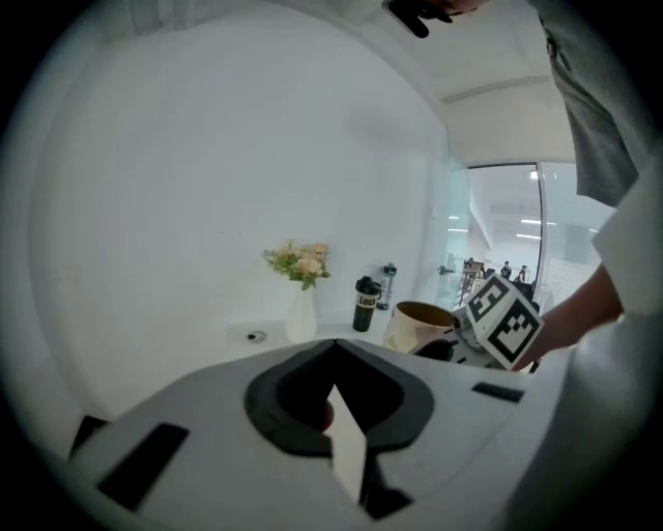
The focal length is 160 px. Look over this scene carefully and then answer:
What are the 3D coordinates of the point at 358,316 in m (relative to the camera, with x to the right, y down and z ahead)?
(0.103, 0.202, 0.572)

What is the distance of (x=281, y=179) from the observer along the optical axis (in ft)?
1.612

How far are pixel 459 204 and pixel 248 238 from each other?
6.492 feet

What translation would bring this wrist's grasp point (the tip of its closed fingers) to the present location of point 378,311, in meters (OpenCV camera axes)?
(0.242, 0.202, 0.684)

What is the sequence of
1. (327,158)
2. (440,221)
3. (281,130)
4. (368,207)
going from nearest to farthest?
(281,130) → (327,158) → (368,207) → (440,221)

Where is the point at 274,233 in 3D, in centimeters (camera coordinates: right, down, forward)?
(-19.8, -10.3, 51.3)

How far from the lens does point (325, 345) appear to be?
0.319 feet

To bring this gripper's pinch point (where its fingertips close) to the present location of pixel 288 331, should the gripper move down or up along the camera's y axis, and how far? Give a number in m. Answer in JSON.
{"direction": "down", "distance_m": 0.152}

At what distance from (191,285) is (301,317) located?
0.371 meters

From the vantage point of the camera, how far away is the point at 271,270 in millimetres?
527

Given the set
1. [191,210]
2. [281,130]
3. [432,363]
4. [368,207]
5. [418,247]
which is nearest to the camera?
[432,363]

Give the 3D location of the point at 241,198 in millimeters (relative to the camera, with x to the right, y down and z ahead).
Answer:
(-287, -209, 439)

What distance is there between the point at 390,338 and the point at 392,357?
0.321 metres

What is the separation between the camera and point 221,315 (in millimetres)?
455

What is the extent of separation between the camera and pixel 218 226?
416mm

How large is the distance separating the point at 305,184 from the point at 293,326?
49.1cm

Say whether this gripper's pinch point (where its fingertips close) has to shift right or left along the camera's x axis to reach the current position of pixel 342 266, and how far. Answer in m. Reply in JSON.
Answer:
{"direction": "right", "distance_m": 0.039}

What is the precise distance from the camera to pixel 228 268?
452 millimetres

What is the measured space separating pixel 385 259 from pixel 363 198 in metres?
0.351

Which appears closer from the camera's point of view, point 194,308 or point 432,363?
point 432,363

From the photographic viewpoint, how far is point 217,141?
13.96 inches

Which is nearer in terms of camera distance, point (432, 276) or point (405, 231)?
point (405, 231)

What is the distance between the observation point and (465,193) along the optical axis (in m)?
1.469

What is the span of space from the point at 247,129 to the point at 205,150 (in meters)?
0.156

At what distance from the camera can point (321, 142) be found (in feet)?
1.755

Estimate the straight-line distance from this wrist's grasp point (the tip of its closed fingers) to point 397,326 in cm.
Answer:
28.3

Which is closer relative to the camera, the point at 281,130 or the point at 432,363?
the point at 432,363
